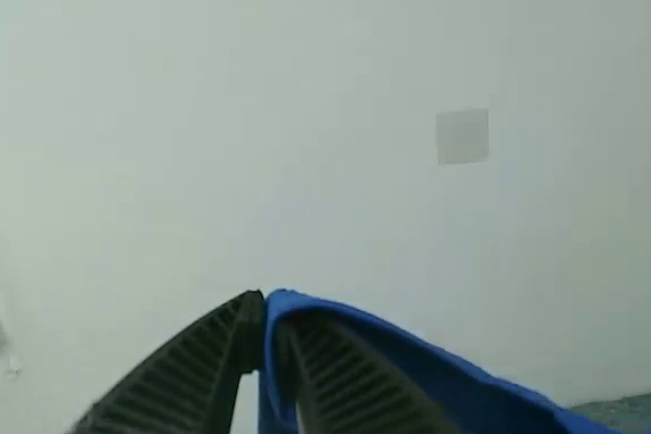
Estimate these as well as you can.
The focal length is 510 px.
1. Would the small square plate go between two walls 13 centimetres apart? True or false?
True
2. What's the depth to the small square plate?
About 56.2 centimetres
